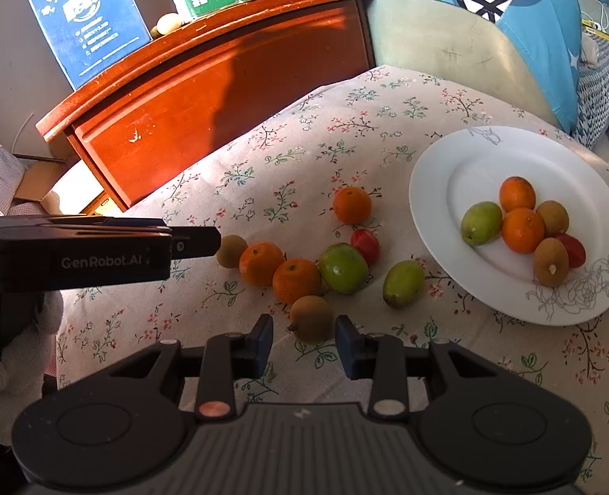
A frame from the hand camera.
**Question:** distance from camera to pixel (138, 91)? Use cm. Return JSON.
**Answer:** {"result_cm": 27.5}

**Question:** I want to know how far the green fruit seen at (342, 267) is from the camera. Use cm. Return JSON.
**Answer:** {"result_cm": 18.1}

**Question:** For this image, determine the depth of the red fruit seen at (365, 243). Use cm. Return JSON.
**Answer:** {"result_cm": 19.9}

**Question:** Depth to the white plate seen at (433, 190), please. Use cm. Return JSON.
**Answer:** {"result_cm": 21.6}

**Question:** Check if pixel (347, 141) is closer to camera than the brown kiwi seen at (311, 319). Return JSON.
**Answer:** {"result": false}

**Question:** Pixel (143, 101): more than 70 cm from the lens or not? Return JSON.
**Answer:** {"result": false}

